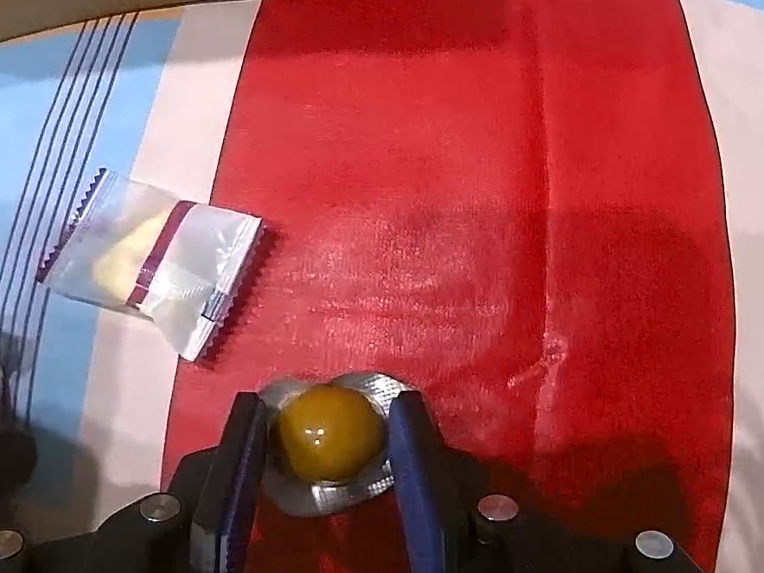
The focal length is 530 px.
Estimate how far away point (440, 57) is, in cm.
15.6
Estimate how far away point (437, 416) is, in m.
0.127
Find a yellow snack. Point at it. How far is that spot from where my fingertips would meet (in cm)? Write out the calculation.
Where the fingertips would meet: pixel (331, 410), depth: about 12.9 cm
Yellow snack: pixel (330, 430), depth: about 11.4 cm
Ahead = object depth - fingertip depth = 11.4 - 12.9 = -1.5 cm
Right of the fingertips: about 0.0 cm
Down from the fingertips: about 0.0 cm
Total distance = sqrt(ahead^2 + right^2 + down^2) = sqrt((-1.5)^2 + 0.0^2 + 0.0^2) = 1.5 cm
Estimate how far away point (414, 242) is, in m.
0.141
